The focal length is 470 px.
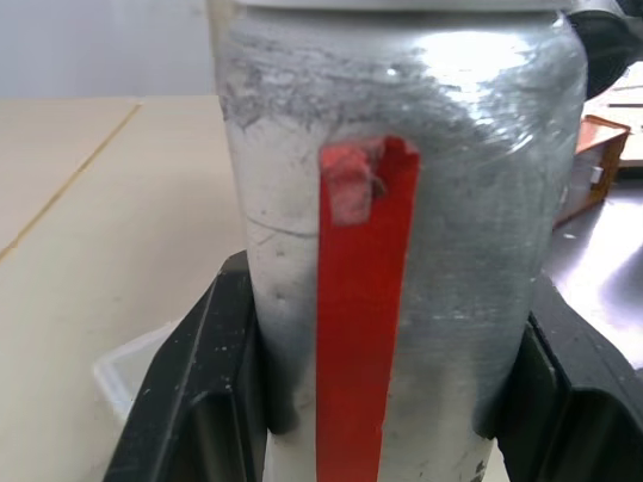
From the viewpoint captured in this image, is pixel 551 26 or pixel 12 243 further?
pixel 12 243

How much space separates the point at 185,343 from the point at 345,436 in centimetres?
2.7

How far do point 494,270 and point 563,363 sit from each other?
0.056 ft

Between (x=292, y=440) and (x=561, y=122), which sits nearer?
(x=561, y=122)

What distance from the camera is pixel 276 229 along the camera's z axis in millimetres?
59

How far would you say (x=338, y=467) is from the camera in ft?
0.236

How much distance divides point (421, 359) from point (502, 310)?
1.2 cm

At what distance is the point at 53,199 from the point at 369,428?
1.376 feet

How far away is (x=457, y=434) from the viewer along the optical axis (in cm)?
7.1

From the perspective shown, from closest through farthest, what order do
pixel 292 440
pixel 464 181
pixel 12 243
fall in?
1. pixel 464 181
2. pixel 292 440
3. pixel 12 243

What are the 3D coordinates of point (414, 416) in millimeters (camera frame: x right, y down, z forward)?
(13, 25, 67)

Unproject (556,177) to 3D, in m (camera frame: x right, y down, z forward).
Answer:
(0.029, -0.008, 0.058)

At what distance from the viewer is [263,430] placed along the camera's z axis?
0.245 feet

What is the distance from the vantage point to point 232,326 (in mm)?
68

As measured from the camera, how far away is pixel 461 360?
2.45 inches

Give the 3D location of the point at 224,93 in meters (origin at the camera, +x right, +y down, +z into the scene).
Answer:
(-0.013, -0.019, 0.061)

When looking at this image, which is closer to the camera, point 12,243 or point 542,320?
point 542,320

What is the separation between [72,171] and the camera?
0.453m

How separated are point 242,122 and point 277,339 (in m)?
0.030

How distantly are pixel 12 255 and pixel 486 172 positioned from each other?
1.232ft

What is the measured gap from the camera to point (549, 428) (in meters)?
0.063

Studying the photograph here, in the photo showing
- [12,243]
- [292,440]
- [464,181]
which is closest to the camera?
[464,181]

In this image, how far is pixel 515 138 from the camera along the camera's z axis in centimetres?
5.4
